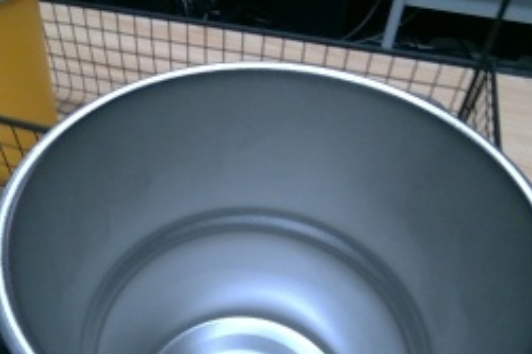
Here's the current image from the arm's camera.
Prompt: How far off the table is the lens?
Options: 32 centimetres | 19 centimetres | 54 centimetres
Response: 19 centimetres

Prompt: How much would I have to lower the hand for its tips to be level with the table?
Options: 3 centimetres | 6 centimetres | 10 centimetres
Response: 10 centimetres

